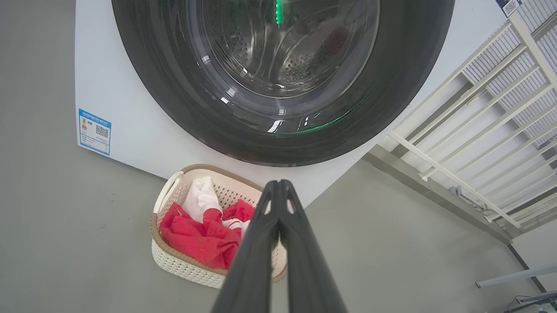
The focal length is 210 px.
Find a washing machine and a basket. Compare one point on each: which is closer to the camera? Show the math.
Washing machine: at (260, 88), depth ~ 42.7 cm
Basket: at (235, 188), depth ~ 53.1 cm
Comparison: 42.7 < 53.1
Answer: washing machine
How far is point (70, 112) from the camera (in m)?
0.544
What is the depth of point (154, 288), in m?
0.394
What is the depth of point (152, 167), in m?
0.516
